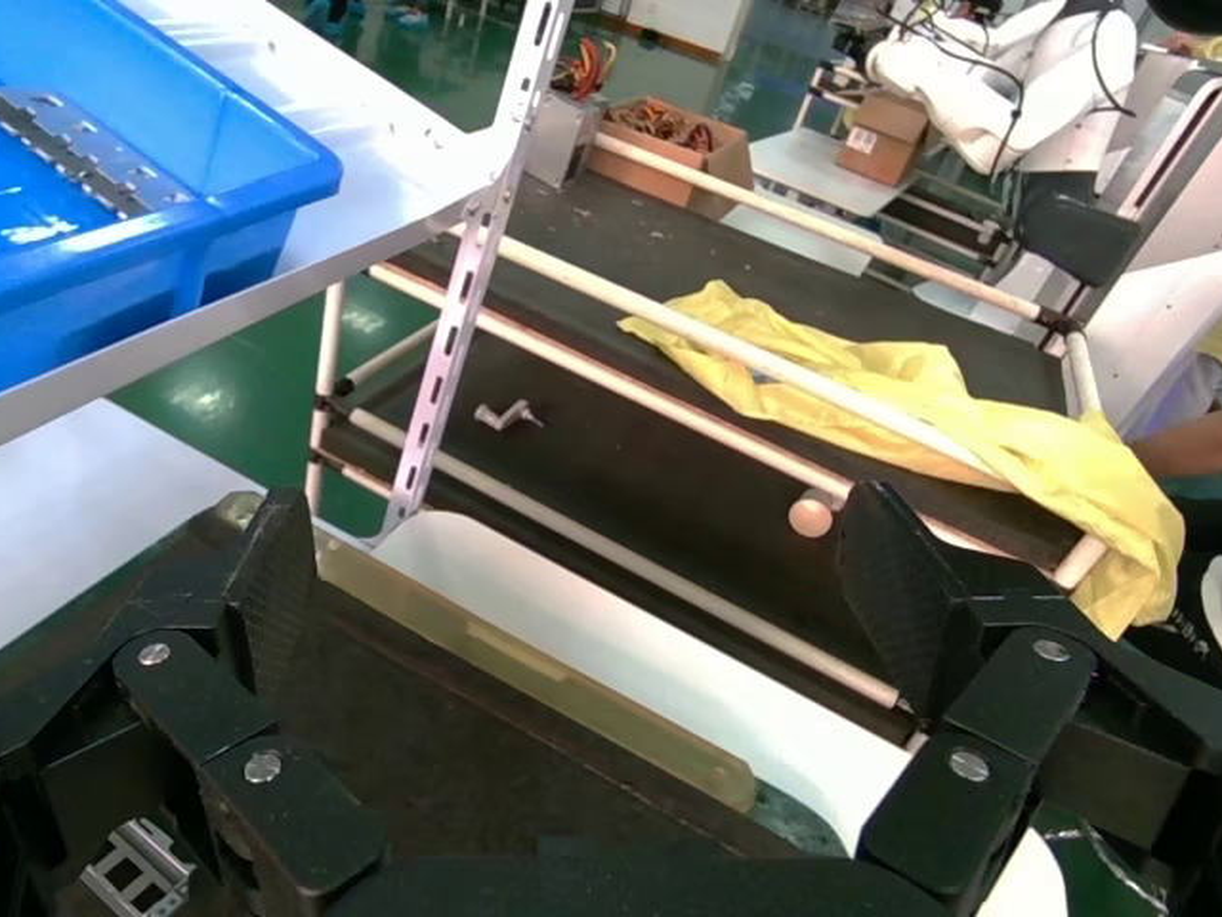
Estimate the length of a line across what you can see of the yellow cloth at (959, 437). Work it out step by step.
Actual size ≈ 69.4 cm
Endpoints: (705, 285), (1176, 568)
Size in the image = sqrt((1176 - 705)^2 + (568 - 285)^2) = 549 px
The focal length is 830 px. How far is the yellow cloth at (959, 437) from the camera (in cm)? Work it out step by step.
Distance from the camera = focal length * actual size / size in the image = 830 * 69.4 / 549 = 104.9 cm
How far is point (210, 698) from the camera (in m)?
0.097
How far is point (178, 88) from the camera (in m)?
0.397
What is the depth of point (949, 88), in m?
1.368
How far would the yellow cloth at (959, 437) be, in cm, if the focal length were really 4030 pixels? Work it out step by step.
Distance from the camera = focal length * actual size / size in the image = 4030 * 69.4 / 549 = 509.4 cm
